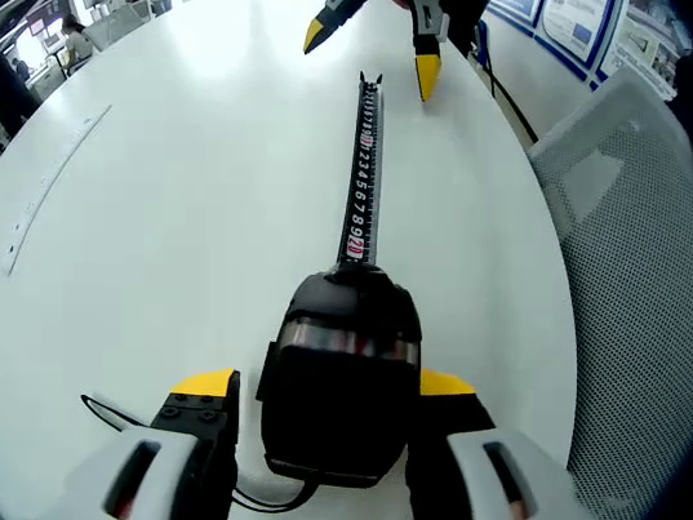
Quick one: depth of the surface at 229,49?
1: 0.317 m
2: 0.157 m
1: 0.317 m
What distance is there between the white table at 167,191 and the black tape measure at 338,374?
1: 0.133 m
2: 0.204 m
2: 0.204 m
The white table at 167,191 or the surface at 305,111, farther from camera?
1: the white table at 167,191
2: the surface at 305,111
2: the surface at 305,111
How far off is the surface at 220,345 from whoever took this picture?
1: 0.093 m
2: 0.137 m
2: 0.137 m
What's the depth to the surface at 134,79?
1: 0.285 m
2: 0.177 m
1: 0.285 m
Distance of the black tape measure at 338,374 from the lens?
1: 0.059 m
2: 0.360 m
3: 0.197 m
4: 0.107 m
1: 0.059 m
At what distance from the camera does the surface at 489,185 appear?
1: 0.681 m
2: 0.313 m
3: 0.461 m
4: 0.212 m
4: 0.212 m
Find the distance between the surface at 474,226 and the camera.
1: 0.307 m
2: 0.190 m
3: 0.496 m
2: 0.190 m
